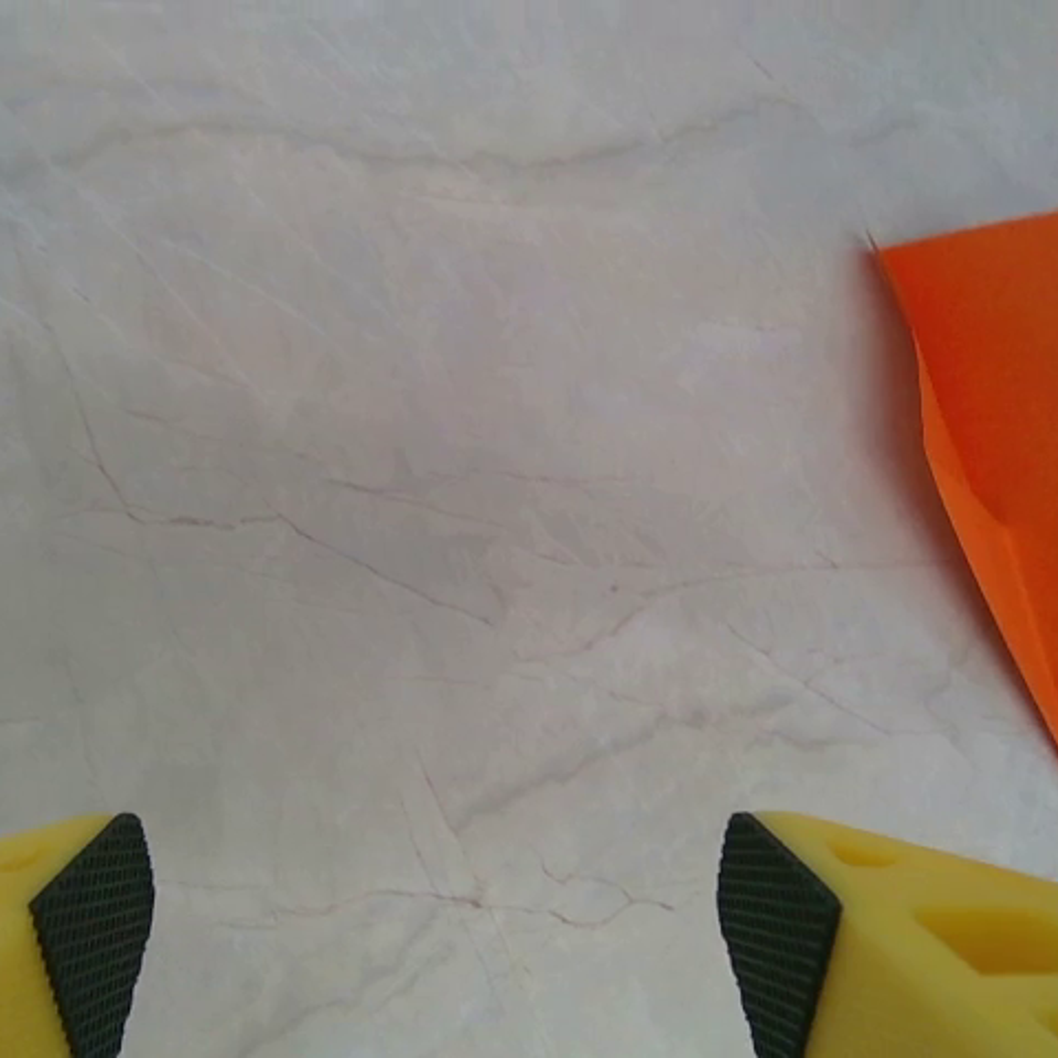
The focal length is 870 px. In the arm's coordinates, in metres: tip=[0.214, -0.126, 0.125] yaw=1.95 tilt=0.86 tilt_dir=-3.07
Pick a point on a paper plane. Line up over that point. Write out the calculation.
Paper plane: pixel (1045, 441)
Where the gripper would land: (269, 855)
Offset right in the image: about 0.229 m
Offset up in the image: about 0.118 m
Image right, in the arm's axes = (cos(yaw), sin(yaw)) = (cos(1.95), sin(1.95)) = (-0.370, 0.929)
Image up, in the arm's axes = (-sin(yaw), cos(yaw)) = (-0.929, -0.370)
Move = offset right * image right + offset up * image up = 0.229 * (-0.370, 0.929) + 0.118 * (-0.929, -0.370) = (-0.194, 0.169) m
Target = tip + move = (0.214, -0.126) + (-0.194, 0.169) = (0.020, 0.043) m
Length of the move = sqrt((-0.194)^2 + 0.169^2) = 0.257 m
Lined up already (within 0.02 m)? 0.257 >= 0.02, so no
